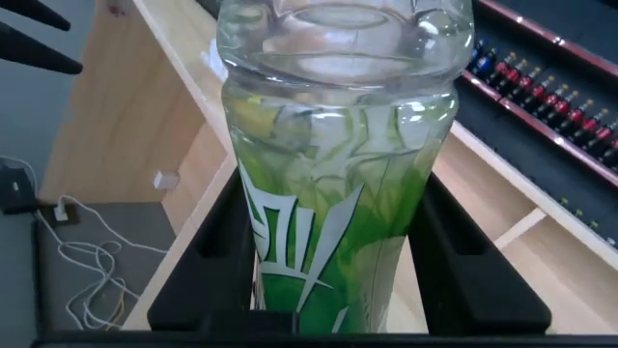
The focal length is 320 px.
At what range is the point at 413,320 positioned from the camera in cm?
44.8

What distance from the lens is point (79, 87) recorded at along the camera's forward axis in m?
1.021

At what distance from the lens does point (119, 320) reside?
113.1cm
